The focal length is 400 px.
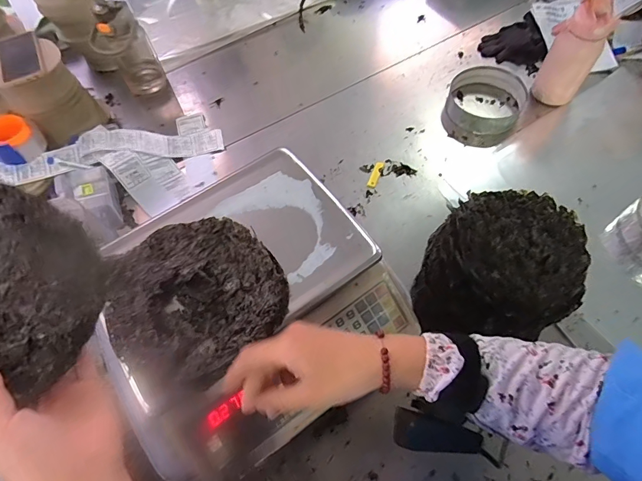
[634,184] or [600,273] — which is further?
[600,273]

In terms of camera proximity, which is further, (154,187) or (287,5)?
(287,5)

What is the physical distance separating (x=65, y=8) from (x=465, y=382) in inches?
49.05

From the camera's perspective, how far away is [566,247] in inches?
22.72

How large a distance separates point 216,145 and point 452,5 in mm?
1116

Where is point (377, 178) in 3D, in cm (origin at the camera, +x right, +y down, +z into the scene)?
(13.4, -14.7, 94.3)

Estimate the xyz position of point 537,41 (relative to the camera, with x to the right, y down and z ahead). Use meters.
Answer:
(0.594, -0.547, 1.096)

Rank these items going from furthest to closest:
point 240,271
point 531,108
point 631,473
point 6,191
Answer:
point 531,108, point 240,271, point 6,191, point 631,473

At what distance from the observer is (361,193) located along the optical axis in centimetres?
92.2

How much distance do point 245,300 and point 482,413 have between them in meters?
0.263

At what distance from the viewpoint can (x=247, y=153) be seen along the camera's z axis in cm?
101.0

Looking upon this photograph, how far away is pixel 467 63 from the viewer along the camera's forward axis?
113.1cm

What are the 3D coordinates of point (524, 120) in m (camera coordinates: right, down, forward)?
(0.543, -0.321, 1.066)

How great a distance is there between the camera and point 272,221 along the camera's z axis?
713 mm

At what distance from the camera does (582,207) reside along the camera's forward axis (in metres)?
0.917

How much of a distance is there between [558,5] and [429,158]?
75.8cm

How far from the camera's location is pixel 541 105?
1062 mm

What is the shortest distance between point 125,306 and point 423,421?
353mm

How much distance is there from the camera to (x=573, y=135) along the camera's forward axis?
44.31 inches

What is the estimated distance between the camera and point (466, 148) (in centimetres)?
103.2

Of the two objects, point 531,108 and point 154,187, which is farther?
point 531,108

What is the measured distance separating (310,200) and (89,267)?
292 millimetres

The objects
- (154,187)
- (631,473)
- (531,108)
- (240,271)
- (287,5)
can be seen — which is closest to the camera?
(631,473)
